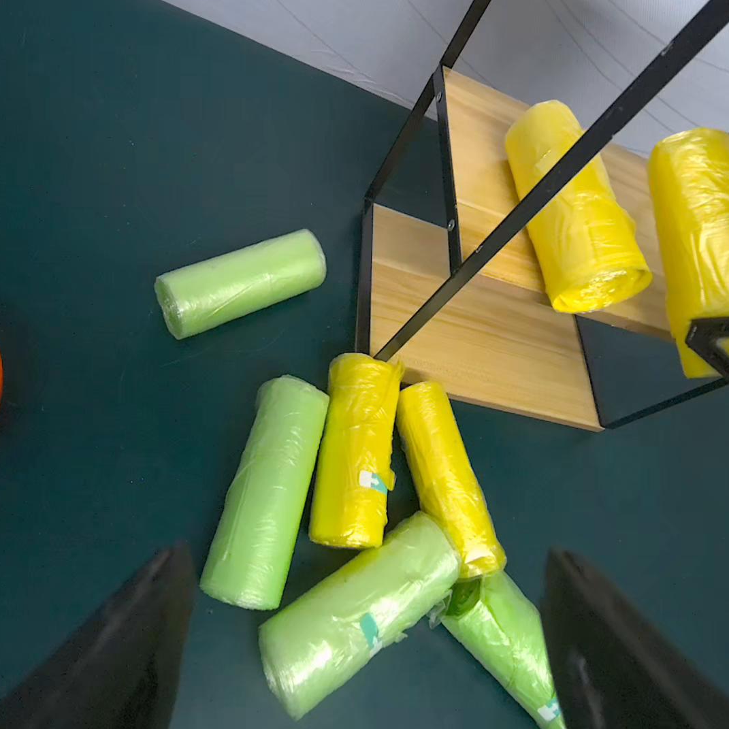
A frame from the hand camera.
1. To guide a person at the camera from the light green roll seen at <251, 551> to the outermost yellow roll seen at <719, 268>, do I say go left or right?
right
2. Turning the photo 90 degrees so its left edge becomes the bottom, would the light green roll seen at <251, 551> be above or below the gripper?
below
